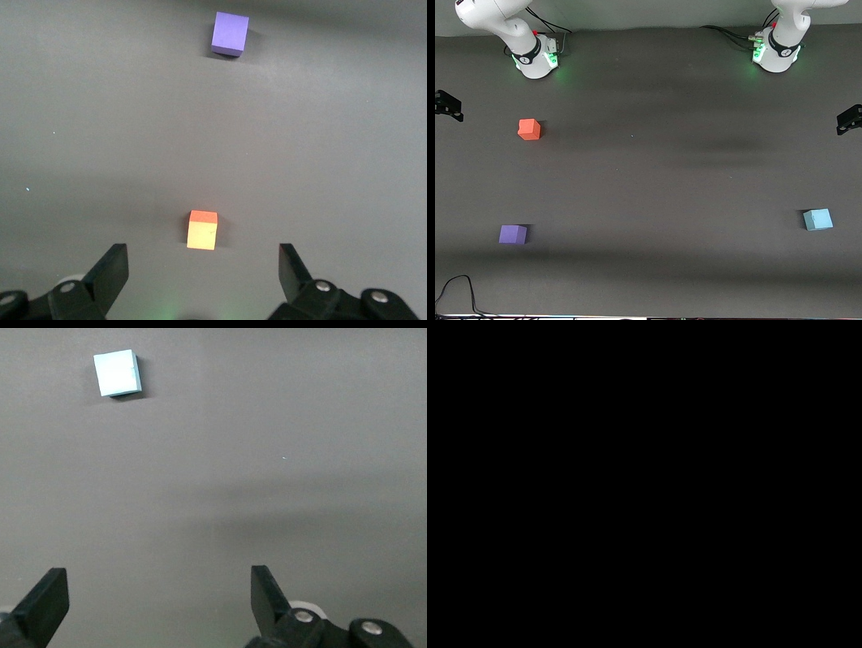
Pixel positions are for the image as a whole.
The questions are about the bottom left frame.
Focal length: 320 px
Prompt: Gripper needs to go left or right to reach the light blue block at <117, 373>?
Response: left

Prompt: Determine if the end effector, advanced 20 cm along its pointing direction, would still be short of the light blue block at <117, 373>. (Y/N)
Response: Y.

